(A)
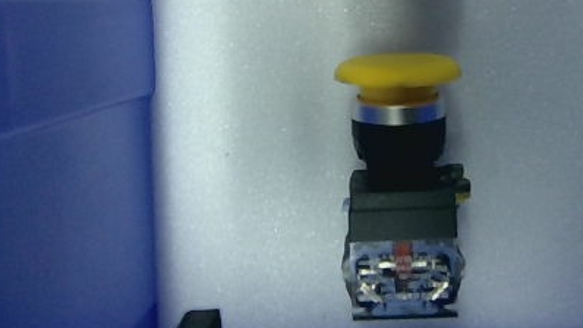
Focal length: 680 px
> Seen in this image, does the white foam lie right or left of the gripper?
right
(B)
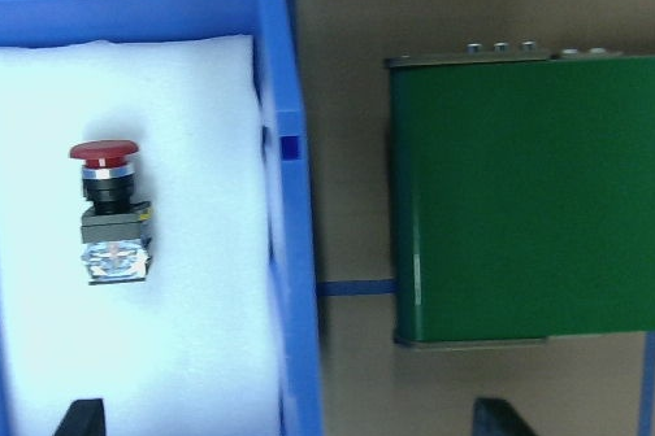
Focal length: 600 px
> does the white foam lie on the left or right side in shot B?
left
